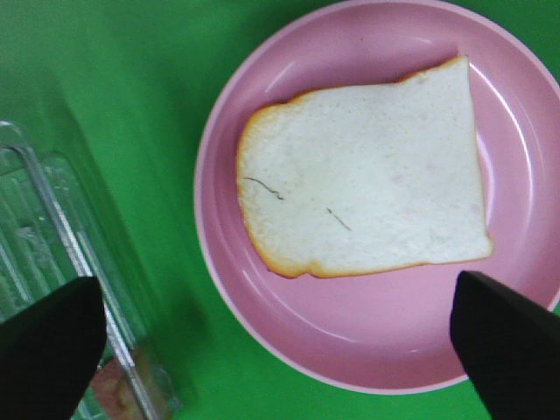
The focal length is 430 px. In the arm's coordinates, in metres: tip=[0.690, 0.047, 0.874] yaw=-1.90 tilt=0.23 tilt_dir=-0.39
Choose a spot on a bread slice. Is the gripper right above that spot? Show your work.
Bread slice: at (360, 181)
Spot straight below the gripper: (271, 221)
Offset right in the picture: about 0.048 m
Offset up in the picture: about 0.022 m
Picture right, in the arm's axes = (cos(yaw), sin(yaw)) = (cos(-1.90), sin(-1.90)) = (-0.323, -0.946)
Picture up, in the arm's axes = (-sin(yaw), cos(yaw)) = (0.946, -0.323)
Move = offset right * picture right + offset up * picture up = 0.048 * (-0.323, -0.946) + 0.022 * (0.946, -0.323) = (0.005, -0.053) m
Target = tip + move = (0.690, 0.047) + (0.005, -0.053) = (0.695, -0.006) m
Distance to move = sqrt(0.005^2 + (-0.053)^2) = 0.053 m
Lined up (within 0.02 m)? 0.053 >= 0.02, so no
